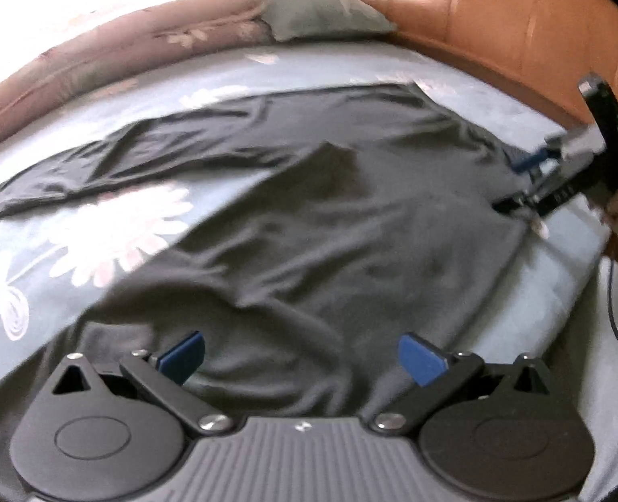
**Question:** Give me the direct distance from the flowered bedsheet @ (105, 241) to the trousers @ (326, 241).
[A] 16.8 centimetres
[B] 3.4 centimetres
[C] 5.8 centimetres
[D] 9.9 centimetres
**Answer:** A

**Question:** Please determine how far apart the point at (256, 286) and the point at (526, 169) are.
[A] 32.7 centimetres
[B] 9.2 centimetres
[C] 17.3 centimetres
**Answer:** A

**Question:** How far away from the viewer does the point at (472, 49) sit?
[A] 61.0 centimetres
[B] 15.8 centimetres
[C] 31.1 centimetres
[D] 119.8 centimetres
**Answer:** A

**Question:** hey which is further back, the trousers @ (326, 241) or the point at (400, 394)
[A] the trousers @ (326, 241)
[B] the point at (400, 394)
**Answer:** A

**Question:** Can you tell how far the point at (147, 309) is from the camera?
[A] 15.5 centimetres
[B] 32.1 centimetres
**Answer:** A

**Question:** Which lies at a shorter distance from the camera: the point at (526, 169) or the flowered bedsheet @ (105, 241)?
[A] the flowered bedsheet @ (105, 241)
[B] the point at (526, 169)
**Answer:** A

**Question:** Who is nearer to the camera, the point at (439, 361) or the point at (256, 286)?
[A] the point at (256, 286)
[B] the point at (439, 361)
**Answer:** B

